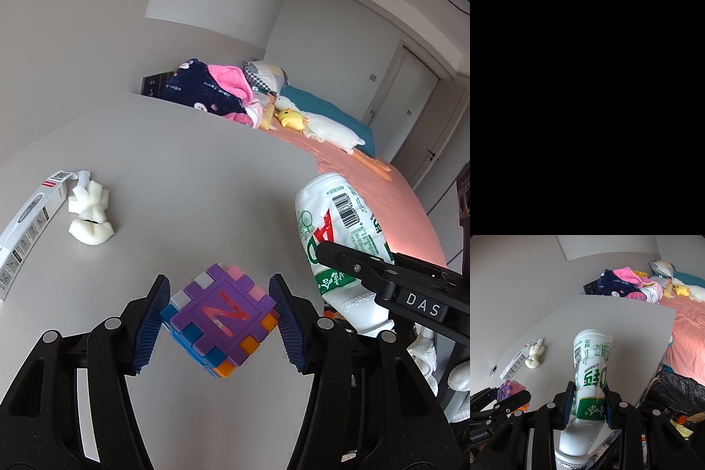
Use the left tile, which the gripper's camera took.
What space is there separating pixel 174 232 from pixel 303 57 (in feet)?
9.822

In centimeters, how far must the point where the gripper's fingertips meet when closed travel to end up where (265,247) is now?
13.0

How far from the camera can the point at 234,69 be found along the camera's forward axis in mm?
541

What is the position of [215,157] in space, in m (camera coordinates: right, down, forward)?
(-0.031, -0.122, 0.339)

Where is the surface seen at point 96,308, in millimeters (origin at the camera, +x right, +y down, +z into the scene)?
(-113, 62, 152)

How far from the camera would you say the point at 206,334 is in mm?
81

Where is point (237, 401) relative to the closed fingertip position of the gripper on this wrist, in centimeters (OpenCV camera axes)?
(1.2, 10.0, 1.0)

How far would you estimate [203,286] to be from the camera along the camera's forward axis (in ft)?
0.301

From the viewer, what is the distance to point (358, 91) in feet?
7.112

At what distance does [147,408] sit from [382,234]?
216 millimetres

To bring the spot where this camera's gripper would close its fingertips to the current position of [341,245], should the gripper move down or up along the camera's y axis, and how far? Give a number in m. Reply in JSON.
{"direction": "up", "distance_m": 0.024}

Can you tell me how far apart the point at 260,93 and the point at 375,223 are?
5.727 feet

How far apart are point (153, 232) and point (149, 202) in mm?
44

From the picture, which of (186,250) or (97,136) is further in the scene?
(97,136)

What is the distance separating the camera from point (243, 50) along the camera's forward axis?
1.209 metres

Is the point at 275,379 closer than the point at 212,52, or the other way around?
the point at 275,379

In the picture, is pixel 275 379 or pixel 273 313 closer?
pixel 273 313

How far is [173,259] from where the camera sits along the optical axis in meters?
0.206

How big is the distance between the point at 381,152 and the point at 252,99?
13.444 feet

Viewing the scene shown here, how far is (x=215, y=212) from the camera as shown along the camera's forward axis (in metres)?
0.262

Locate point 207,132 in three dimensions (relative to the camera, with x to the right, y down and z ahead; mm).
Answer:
(-50, -194, 390)

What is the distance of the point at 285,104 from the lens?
1.463m

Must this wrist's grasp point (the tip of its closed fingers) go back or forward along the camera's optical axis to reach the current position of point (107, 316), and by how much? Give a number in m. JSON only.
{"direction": "forward", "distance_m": 0.020}

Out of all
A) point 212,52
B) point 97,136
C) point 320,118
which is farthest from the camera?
point 320,118

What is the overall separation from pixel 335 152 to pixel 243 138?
127.5 centimetres

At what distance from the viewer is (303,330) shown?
0.075 m

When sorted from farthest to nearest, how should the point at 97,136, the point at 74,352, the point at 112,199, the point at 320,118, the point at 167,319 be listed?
the point at 320,118
the point at 97,136
the point at 112,199
the point at 167,319
the point at 74,352
